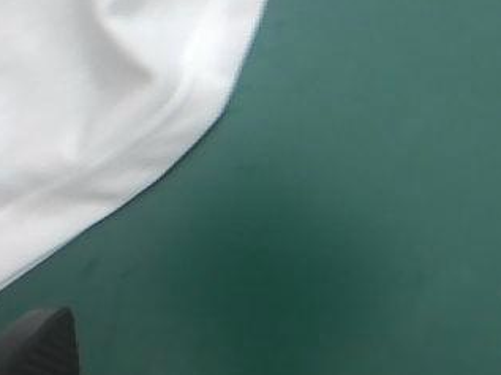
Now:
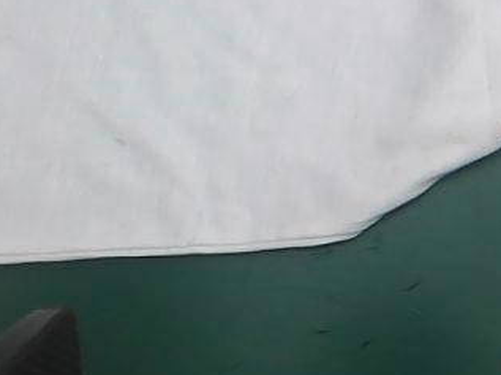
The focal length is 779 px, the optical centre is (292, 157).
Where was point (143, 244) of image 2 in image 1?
out of view
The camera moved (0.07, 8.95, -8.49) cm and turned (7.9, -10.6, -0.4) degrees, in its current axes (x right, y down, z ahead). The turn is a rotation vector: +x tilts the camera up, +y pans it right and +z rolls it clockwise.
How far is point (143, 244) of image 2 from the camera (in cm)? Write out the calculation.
In image 1: out of view, so can't triangulate
Depth ≈ 35.2 cm
